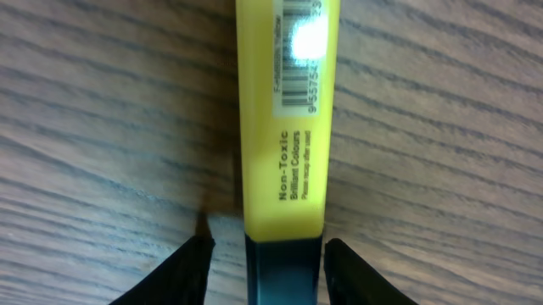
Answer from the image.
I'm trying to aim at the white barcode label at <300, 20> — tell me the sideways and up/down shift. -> 0.7cm right, then 7.2cm up
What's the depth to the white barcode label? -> 6.2cm
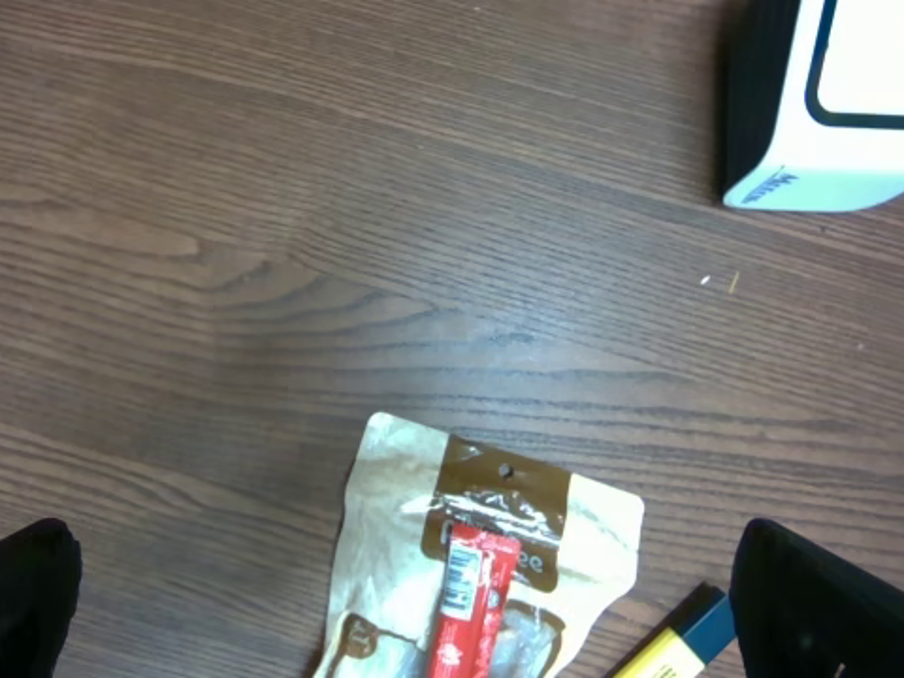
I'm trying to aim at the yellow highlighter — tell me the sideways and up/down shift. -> 15.1cm right, then 20.6cm down
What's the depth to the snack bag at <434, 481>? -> 31.8cm
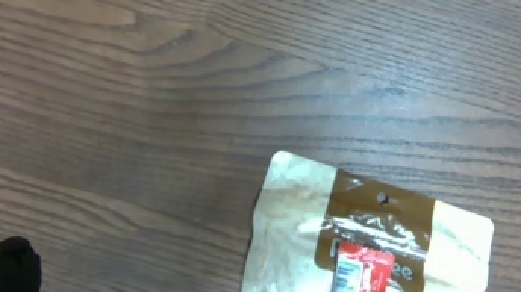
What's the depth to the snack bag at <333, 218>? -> 31.3cm
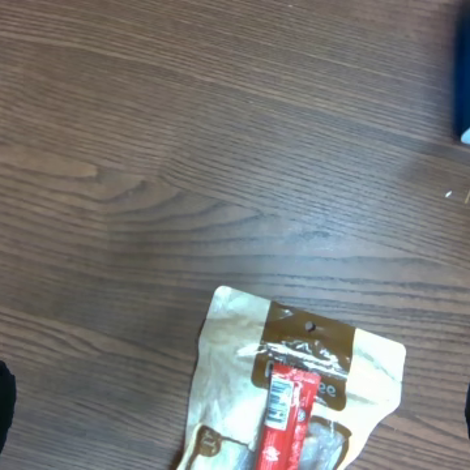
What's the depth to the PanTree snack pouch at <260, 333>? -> 32.7cm
